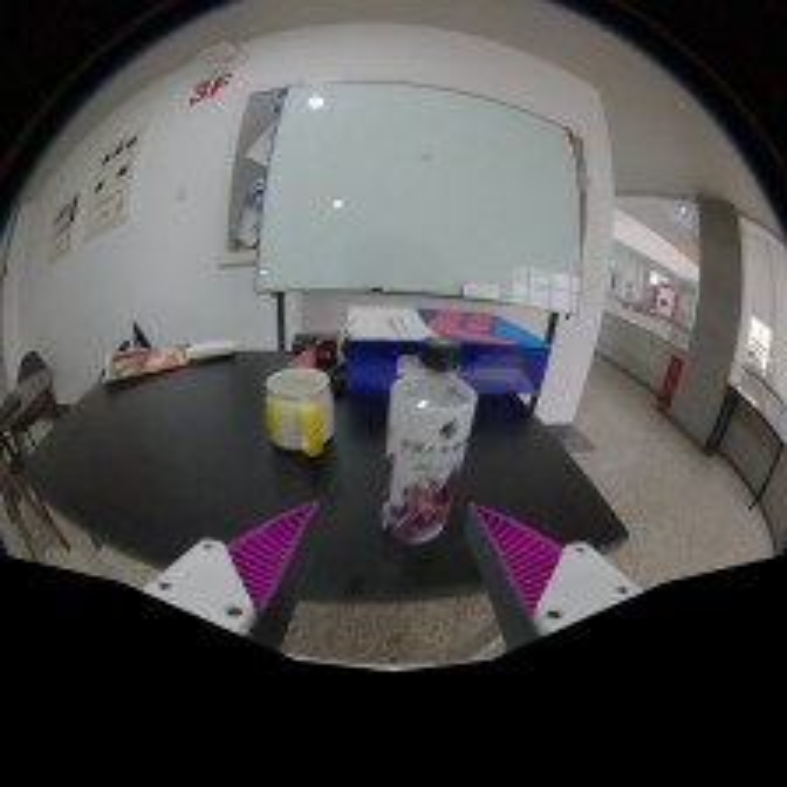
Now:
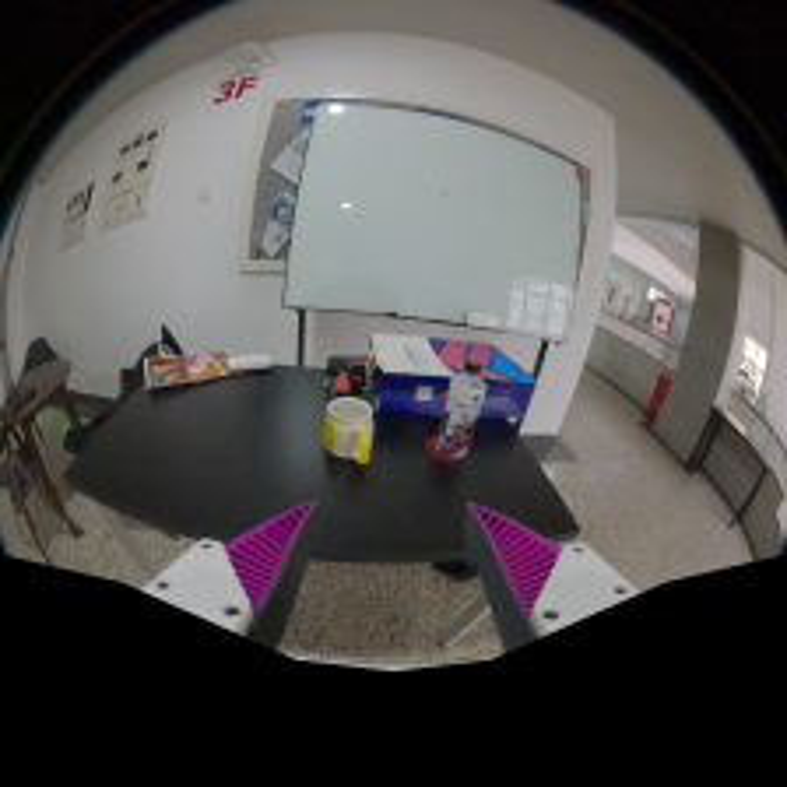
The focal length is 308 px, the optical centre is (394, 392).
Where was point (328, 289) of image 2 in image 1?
[304, 268]
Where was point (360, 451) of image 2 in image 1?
[309, 438]
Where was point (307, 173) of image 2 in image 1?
[275, 156]
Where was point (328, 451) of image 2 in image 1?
[270, 440]
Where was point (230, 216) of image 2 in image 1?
[207, 210]
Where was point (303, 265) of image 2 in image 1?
[276, 244]
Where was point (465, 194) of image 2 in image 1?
[449, 158]
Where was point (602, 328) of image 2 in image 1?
[610, 314]
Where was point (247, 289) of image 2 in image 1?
[228, 284]
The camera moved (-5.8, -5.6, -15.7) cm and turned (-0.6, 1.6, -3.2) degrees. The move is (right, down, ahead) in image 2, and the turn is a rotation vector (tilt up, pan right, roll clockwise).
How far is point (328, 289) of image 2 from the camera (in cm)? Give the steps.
Match in image 1: (304, 268)
Lens distortion: too large to triangulate
Depth by eye ≈ 106.0 cm
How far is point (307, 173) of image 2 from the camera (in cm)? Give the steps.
Match in image 1: (275, 156)
Lens distortion: too large to triangulate
Depth by eye ≈ 88.3 cm
